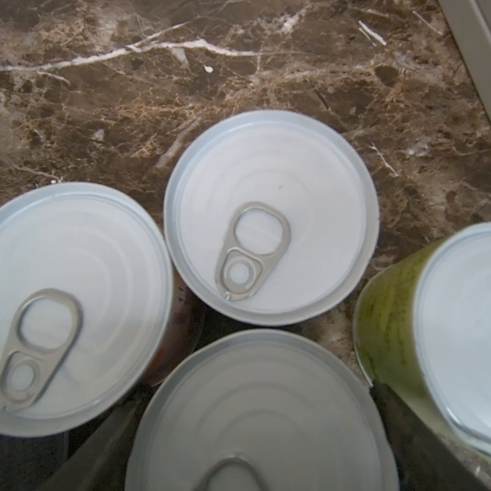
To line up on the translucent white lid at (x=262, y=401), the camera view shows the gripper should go up.
